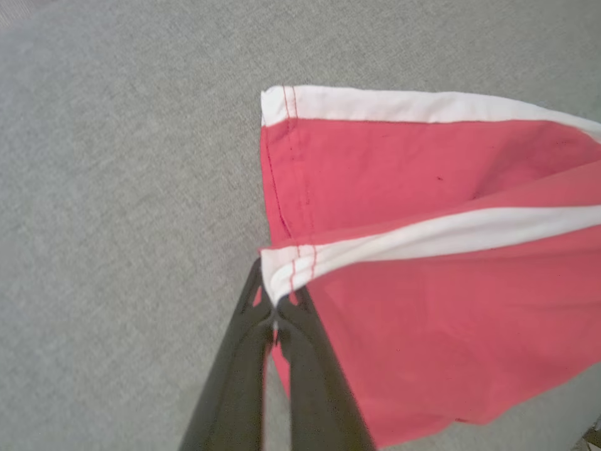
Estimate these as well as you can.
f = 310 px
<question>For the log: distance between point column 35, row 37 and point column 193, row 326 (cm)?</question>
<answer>Straight line: 16.8 centimeters.</answer>
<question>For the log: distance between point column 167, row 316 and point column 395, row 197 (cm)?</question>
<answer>Straight line: 13.6 centimeters.</answer>
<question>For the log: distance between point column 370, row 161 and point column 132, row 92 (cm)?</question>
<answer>Straight line: 13.0 centimeters.</answer>
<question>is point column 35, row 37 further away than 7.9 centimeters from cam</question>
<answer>yes</answer>
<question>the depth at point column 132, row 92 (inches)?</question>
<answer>The depth is 5.9 inches.</answer>
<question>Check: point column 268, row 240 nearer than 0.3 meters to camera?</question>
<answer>yes</answer>
